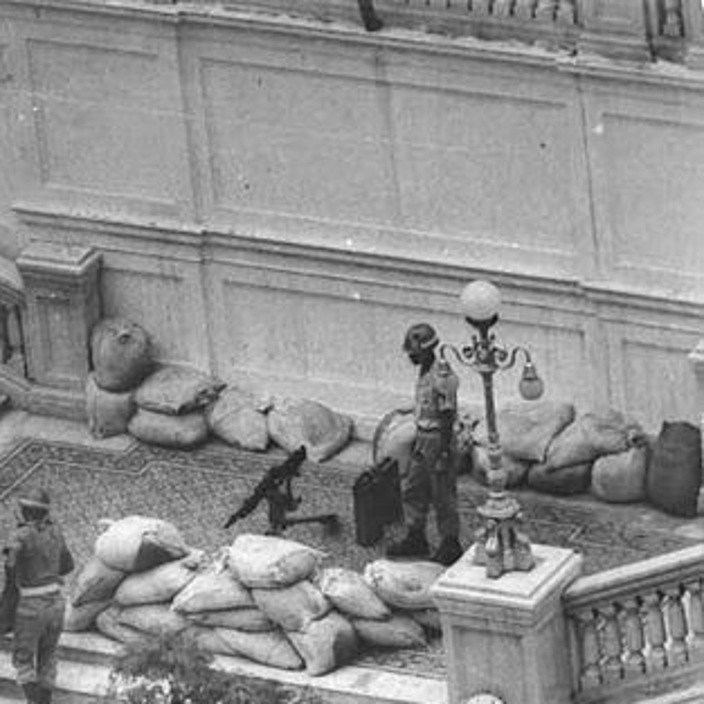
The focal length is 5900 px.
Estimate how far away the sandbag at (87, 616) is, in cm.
4118.8
